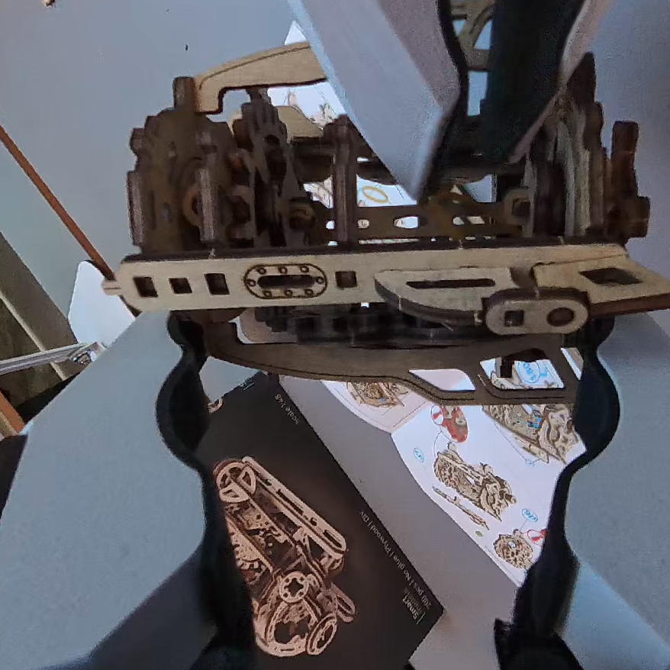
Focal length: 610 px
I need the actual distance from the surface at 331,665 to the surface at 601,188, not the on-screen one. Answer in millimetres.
A straight line from the surface at 331,665 to the surface at 601,188 would be 338mm long.
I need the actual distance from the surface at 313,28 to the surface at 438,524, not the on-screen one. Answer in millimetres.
A straight line from the surface at 313,28 to the surface at 438,524 would be 322mm long.
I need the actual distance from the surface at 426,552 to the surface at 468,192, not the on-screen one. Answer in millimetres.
A straight line from the surface at 426,552 to the surface at 468,192 would be 256mm long.
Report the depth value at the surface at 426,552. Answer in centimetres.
The surface at 426,552 sits 38.0cm from the camera.
